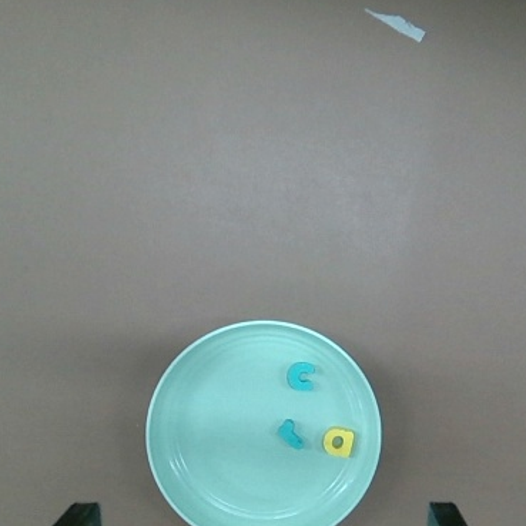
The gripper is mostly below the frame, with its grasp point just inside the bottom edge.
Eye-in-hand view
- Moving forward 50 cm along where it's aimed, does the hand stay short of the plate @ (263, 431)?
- No.
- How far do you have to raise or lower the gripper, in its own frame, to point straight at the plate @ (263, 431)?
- Move the gripper 3 in down.
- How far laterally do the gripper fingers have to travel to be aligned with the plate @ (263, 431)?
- 1 in left or so.
